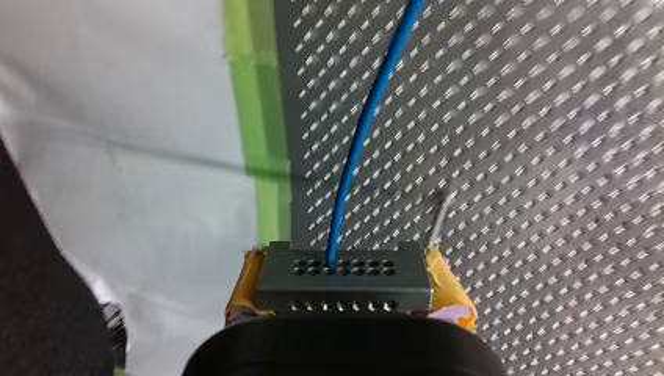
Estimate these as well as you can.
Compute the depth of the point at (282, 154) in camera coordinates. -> 18.2 in or so.
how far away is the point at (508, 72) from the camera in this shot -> It's roughly 14.0 in from the lens.
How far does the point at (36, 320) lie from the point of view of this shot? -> Depth: 25.7 in.
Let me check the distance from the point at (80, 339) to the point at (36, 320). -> 2.9 in
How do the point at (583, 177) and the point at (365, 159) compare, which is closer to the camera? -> the point at (583, 177)
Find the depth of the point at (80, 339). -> Estimated at 27.8 in.
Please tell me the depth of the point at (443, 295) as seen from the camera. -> I'd estimate 4.5 in.
